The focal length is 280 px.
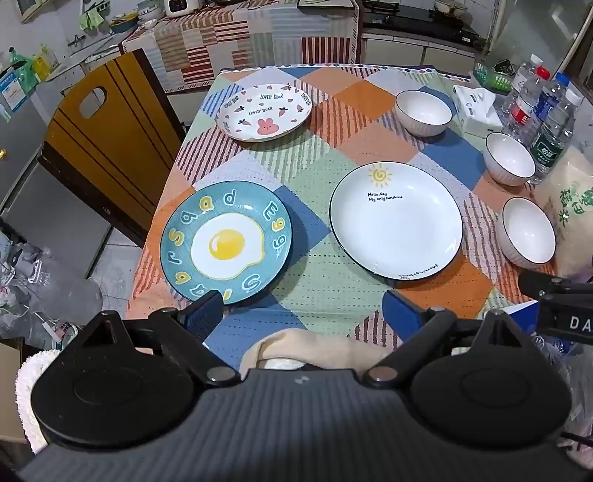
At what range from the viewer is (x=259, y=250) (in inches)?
15.41

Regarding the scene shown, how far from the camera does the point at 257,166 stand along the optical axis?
48.4cm

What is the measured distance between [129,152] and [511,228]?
2.762ft

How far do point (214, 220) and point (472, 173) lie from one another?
0.47 meters

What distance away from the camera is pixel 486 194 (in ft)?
1.39

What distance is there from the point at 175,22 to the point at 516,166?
164.1 centimetres

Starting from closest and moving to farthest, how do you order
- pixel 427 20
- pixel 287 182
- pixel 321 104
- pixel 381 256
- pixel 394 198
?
pixel 381 256, pixel 394 198, pixel 287 182, pixel 321 104, pixel 427 20

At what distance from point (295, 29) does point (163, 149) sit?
37.66 inches

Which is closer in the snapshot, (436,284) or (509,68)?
(436,284)

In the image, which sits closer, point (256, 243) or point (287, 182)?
point (256, 243)

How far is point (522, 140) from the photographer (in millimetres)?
435

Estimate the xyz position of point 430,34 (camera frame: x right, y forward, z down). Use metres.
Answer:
(0.704, 1.094, -1.052)

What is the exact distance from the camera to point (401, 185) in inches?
16.77

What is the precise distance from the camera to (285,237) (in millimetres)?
376

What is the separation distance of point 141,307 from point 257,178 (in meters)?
0.29

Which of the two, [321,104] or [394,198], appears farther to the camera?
[321,104]

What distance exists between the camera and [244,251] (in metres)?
0.39

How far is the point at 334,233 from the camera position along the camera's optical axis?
1.206ft

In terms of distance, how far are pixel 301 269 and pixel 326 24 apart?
1.30 metres

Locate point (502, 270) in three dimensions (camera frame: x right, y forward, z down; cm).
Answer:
(32.1, 35.0, 6.5)

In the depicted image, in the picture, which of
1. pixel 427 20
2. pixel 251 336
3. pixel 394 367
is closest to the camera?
pixel 394 367

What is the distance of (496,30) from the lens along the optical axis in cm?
78.5

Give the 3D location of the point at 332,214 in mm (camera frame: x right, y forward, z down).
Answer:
(46, 388, -20)
